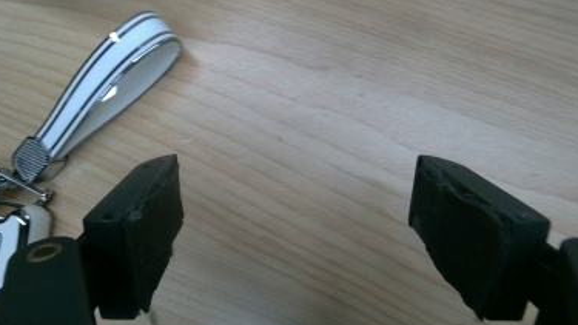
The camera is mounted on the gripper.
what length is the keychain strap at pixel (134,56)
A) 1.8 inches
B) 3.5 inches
B

